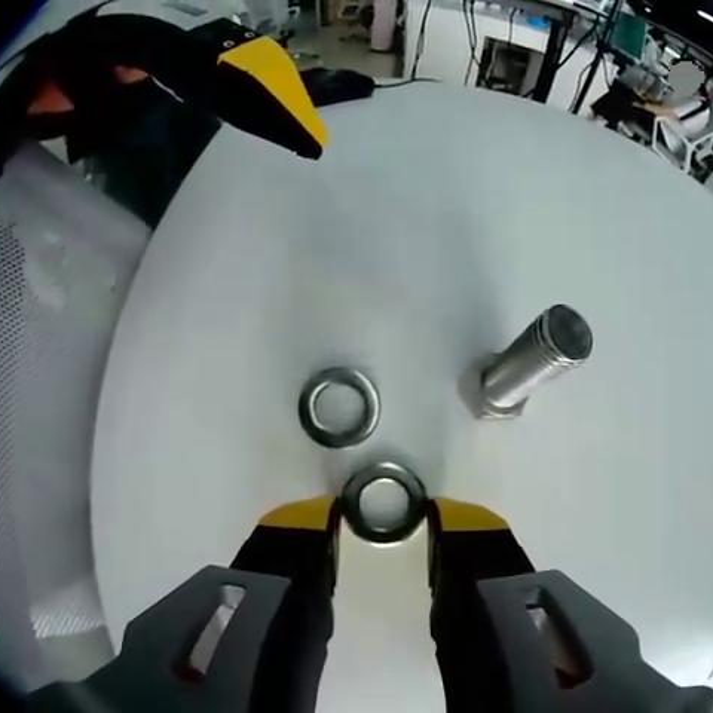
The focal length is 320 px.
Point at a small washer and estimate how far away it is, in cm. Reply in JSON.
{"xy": [331, 378], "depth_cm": 14.1}
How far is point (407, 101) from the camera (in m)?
0.232
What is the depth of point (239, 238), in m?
0.172
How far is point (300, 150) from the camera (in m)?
0.077
